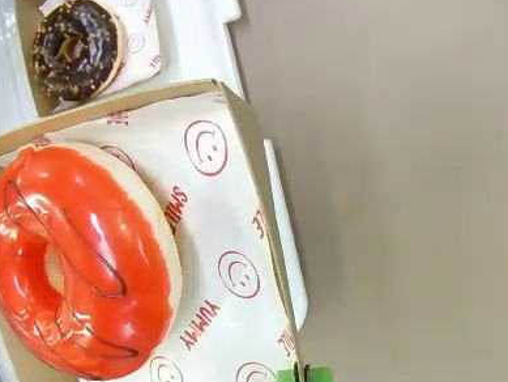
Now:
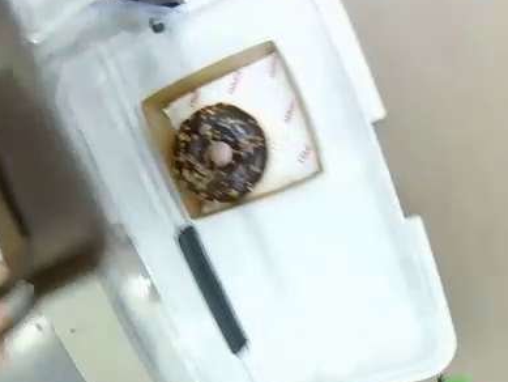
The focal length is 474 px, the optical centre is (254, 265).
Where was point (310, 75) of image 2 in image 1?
out of view
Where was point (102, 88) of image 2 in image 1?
out of view
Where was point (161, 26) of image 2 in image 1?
out of view
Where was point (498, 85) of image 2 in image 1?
[399, 6]
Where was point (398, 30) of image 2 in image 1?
out of view
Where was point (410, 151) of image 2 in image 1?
[278, 67]
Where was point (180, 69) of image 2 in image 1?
out of view
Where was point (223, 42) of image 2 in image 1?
out of view
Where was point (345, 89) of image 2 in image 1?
out of view
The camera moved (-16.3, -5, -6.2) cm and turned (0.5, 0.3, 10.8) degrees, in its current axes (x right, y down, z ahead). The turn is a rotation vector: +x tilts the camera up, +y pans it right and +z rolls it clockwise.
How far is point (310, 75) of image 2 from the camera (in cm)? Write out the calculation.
In image 1: out of view, so can't triangulate
Depth: about 40.0 cm
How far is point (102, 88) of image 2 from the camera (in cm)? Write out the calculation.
In image 1: out of view, so can't triangulate
Depth: about 42.1 cm
